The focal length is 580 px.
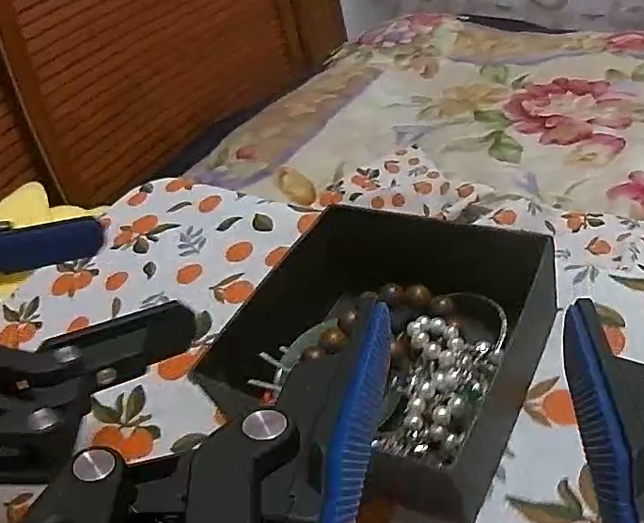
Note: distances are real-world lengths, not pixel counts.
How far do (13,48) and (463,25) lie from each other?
1.071m

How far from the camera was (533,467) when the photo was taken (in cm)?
23.2

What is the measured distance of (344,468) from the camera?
0.084m

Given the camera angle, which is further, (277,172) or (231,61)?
(231,61)

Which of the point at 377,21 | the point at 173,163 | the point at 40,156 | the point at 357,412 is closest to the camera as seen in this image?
the point at 357,412

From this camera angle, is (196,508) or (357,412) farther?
(357,412)

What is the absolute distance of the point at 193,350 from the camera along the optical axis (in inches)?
13.91

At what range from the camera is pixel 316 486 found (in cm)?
7.9

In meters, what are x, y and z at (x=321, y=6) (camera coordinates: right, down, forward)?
(-0.036, -0.975, 2.103)

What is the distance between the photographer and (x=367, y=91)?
1186 millimetres

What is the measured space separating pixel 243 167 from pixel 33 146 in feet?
1.310

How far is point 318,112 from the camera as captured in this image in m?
1.131

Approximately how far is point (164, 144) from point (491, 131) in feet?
2.129

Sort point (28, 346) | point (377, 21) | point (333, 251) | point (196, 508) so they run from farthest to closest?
point (377, 21)
point (28, 346)
point (333, 251)
point (196, 508)

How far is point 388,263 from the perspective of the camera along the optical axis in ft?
1.052

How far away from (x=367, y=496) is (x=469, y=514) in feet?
0.168

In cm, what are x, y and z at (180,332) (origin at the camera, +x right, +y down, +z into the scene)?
(-4.8, 2.4, 18.9)

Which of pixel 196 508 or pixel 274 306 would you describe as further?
pixel 274 306

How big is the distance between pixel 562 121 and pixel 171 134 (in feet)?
2.536

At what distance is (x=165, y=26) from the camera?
1076mm

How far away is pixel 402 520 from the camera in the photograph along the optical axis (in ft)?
0.768

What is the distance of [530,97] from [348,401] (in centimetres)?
111.7

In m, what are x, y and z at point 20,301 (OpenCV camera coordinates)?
(-0.263, 0.042, 0.452)
